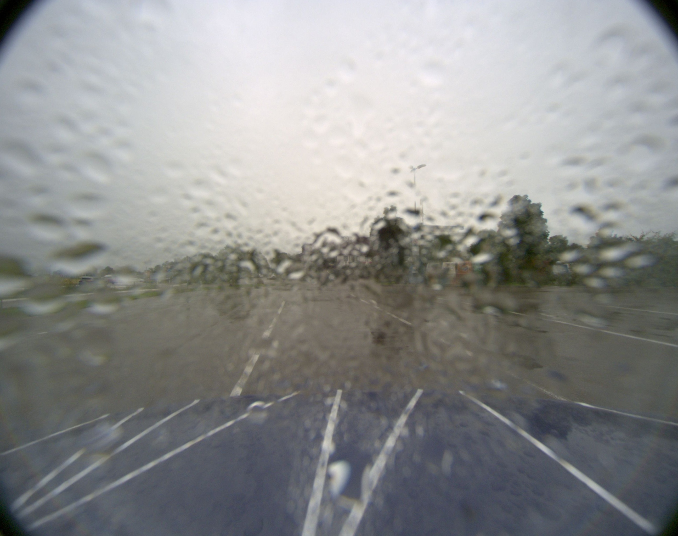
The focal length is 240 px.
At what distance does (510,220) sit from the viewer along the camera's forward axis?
735 inches

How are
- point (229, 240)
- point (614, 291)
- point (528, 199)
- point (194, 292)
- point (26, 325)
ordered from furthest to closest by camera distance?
1. point (229, 240)
2. point (528, 199)
3. point (194, 292)
4. point (614, 291)
5. point (26, 325)

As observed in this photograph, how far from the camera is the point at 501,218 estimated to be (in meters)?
19.9

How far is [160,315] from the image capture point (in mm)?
8949

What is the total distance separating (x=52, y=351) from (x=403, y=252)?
22098mm

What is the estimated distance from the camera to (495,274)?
52.8 ft

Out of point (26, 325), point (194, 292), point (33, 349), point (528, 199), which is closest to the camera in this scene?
point (33, 349)

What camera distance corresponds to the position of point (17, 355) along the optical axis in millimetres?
4834

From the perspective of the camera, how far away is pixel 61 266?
242 feet

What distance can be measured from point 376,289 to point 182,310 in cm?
1212

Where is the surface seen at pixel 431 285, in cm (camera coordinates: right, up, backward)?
(714, -113, -1865)

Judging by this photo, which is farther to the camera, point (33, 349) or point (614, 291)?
point (614, 291)

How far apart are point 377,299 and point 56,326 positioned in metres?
11.8

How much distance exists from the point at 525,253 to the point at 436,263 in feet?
22.2

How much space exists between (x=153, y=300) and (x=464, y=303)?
16470 millimetres

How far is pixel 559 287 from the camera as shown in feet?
51.0

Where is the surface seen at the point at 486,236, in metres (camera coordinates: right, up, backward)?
(33.18, 7.81, -54.15)

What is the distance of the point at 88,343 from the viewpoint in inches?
221

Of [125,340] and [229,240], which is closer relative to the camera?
[125,340]

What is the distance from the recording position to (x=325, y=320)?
24.9ft

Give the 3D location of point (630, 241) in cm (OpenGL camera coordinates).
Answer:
(1712, 174, -1405)

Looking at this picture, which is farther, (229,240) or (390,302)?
(229,240)

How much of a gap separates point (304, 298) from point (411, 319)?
23.8 feet
